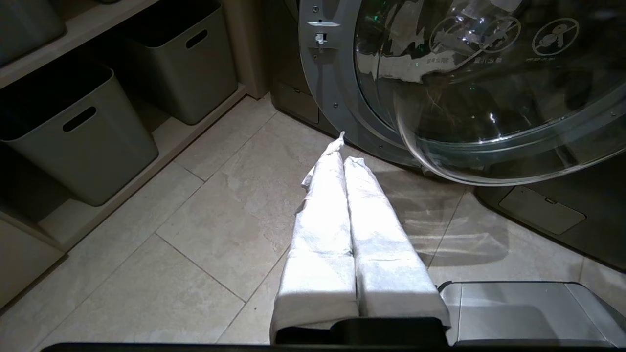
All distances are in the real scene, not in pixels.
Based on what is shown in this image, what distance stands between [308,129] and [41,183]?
0.868 m

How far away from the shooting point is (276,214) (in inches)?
37.46

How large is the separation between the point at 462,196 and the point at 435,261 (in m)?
0.237

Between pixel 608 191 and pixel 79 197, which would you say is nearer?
pixel 608 191

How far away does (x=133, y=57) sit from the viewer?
3.002ft

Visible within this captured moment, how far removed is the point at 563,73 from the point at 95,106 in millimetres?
938

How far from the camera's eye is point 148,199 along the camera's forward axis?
0.993 metres

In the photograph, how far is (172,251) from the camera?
90.2 cm

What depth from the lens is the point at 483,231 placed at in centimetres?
91.4

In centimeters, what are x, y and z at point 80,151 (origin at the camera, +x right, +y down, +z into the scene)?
(-57.1, -7.0, 78.9)

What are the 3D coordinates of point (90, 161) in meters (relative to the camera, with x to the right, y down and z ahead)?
(-0.572, -0.049, 0.826)

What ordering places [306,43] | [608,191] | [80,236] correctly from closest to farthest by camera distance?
[306,43] < [608,191] < [80,236]

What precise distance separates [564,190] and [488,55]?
1.605 feet

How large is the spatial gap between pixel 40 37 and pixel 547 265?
1.296m

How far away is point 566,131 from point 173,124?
42.26 inches

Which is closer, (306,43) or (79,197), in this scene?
(306,43)

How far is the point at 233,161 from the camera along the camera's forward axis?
1.061 m

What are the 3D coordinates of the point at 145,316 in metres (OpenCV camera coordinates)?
(-0.423, 0.347, 0.814)

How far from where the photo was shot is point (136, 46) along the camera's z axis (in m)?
0.853

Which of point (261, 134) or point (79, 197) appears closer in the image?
point (79, 197)

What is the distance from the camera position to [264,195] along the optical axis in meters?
0.988

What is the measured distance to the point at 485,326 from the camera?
1.784 ft

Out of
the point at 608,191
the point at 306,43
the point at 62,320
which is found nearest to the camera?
the point at 306,43
